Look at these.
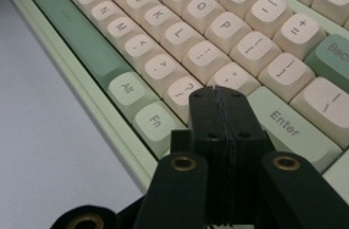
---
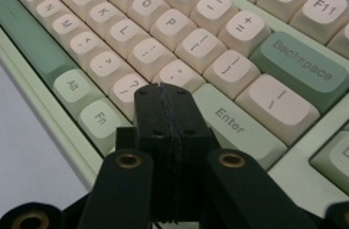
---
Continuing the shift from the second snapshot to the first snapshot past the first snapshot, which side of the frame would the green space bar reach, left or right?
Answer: Right.
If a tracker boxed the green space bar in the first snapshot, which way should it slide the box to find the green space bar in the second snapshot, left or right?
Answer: Left.
